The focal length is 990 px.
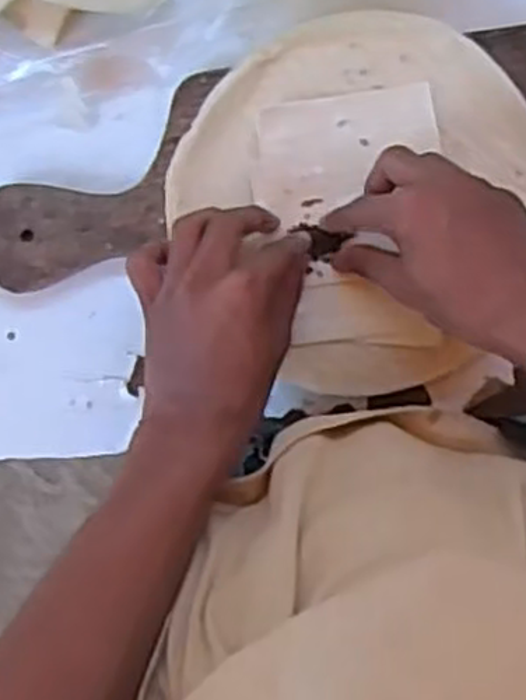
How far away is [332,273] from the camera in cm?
56.2

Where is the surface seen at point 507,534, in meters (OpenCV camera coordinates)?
(0.093, 0.069, 0.395)

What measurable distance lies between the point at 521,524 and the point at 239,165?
25.7 centimetres

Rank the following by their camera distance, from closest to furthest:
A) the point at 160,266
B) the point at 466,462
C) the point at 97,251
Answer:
the point at 466,462 < the point at 160,266 < the point at 97,251

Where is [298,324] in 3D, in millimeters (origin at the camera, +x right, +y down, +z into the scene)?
(20, -15, 560)

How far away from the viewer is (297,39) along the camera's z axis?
54.8 cm

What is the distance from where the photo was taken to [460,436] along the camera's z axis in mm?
520

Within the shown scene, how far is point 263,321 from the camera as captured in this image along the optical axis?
500 millimetres

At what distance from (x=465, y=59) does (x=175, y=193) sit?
7.00 inches

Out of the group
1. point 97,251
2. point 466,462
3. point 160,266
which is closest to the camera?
point 466,462

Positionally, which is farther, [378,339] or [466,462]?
[378,339]

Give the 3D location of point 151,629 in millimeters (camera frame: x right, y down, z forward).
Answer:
(-48, 117, 434)

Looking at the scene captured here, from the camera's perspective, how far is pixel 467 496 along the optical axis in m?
0.417

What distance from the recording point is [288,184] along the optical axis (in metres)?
0.555

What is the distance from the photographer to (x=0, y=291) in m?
0.586

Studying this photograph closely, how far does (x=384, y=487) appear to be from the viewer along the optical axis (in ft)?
1.420

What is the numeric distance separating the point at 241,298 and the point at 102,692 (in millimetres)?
188

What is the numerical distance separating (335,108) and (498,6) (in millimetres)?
112

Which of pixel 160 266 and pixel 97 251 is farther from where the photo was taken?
pixel 97 251

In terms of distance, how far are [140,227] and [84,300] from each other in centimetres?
5.8

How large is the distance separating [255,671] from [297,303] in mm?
245

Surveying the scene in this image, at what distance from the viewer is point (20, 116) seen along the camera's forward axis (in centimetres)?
57.1
